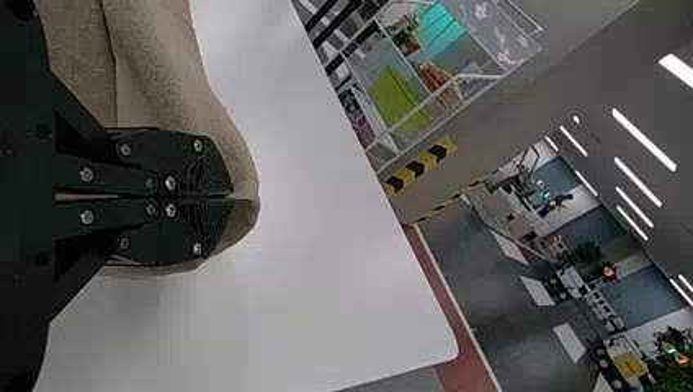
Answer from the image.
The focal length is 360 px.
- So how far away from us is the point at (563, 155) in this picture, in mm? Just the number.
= 9278
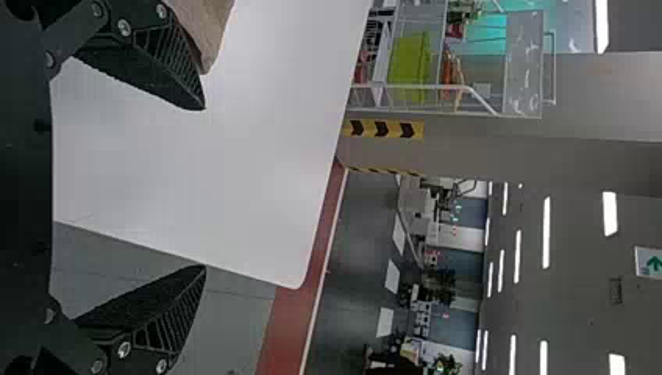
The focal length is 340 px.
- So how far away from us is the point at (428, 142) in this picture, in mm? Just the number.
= 2556
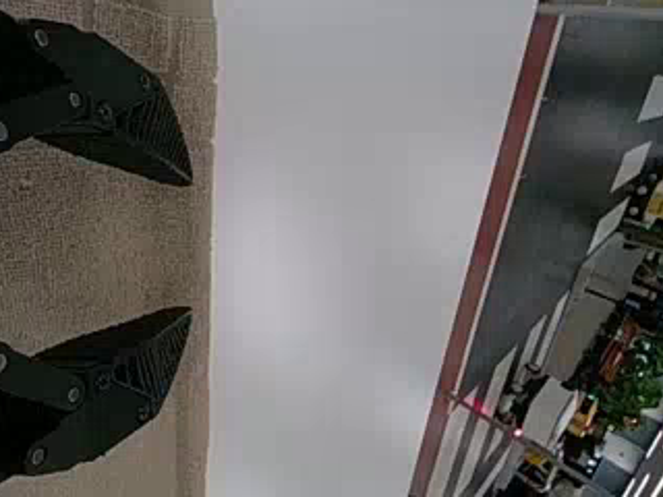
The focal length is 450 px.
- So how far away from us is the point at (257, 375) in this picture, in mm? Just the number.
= 349
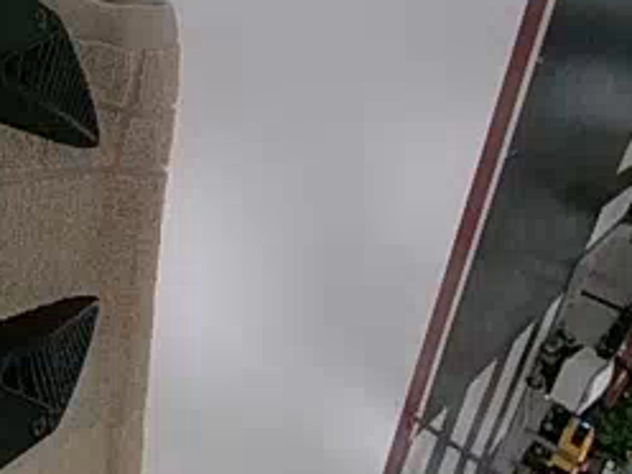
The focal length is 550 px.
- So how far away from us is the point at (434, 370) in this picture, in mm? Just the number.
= 3647
